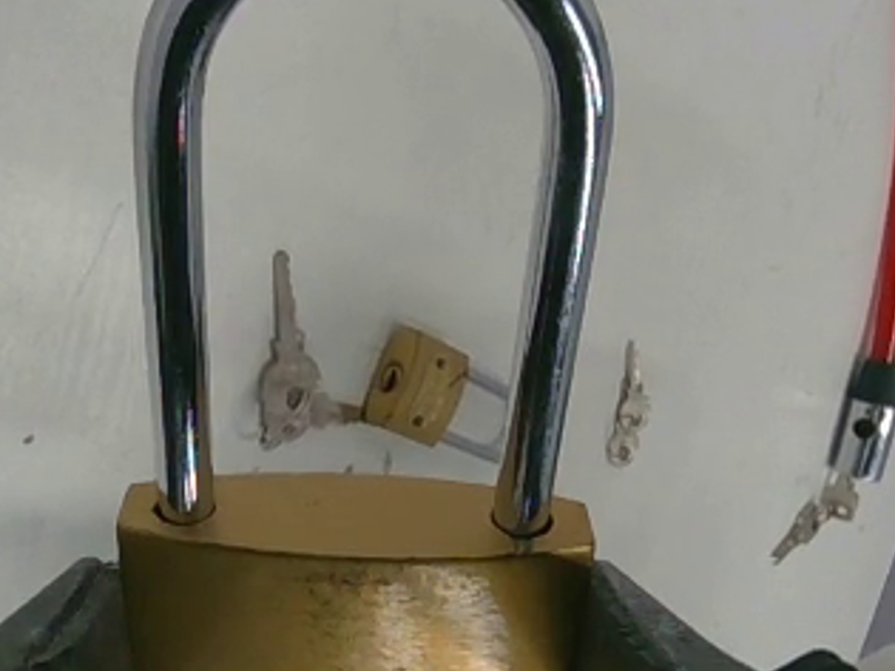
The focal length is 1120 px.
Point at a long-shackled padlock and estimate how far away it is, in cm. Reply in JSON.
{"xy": [353, 638], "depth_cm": 13.3}
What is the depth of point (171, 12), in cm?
9.8
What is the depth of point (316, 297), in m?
0.297
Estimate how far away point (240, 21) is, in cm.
25.6
